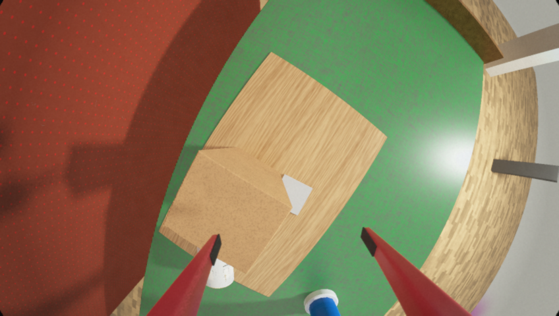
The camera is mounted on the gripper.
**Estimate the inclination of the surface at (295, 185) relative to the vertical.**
About 90 degrees.

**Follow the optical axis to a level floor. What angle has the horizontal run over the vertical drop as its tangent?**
About 5 degrees.

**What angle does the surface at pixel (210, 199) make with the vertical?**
About 90 degrees.

